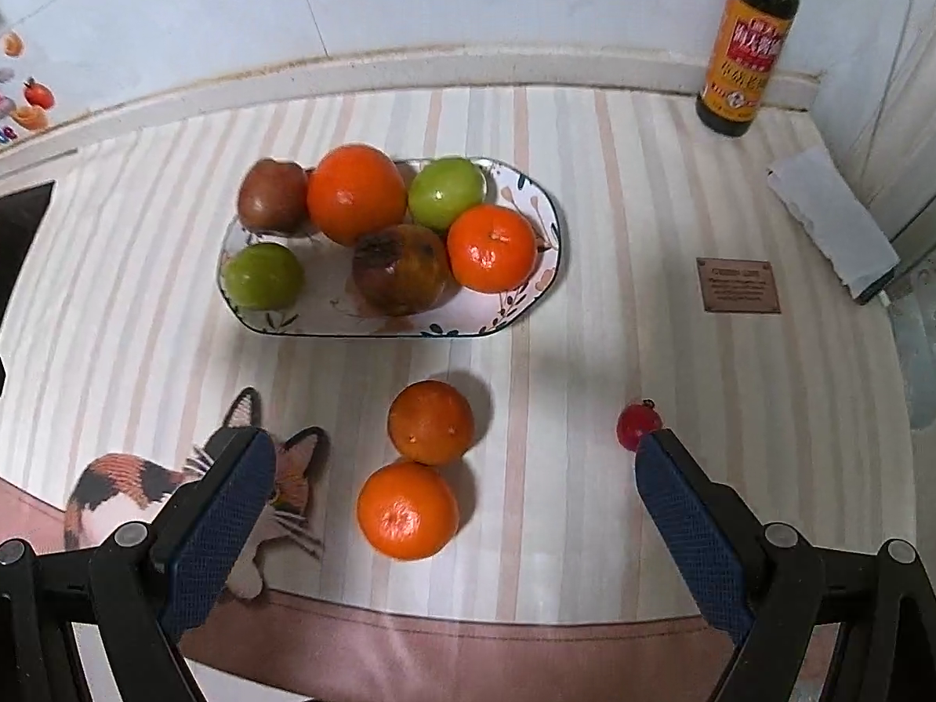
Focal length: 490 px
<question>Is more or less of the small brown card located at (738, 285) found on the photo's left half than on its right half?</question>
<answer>less</answer>
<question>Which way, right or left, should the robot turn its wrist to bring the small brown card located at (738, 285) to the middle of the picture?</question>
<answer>right</answer>
